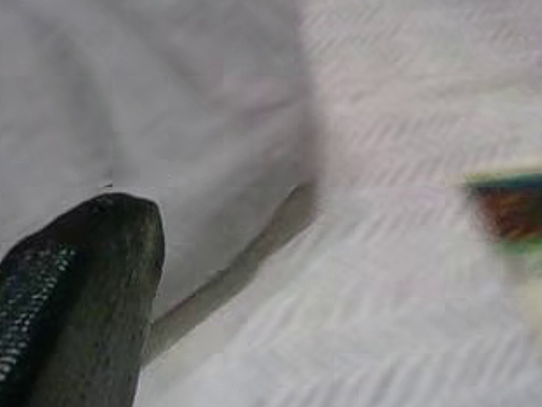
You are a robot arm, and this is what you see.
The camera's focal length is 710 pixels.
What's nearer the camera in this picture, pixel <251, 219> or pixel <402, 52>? pixel <251, 219>
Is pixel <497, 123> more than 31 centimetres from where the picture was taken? yes
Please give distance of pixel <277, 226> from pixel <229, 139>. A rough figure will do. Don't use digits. eight centimetres
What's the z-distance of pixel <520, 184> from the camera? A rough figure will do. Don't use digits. fifty-eight centimetres
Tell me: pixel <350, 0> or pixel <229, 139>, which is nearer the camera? pixel <229, 139>
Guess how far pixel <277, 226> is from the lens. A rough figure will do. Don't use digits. fifty-six centimetres
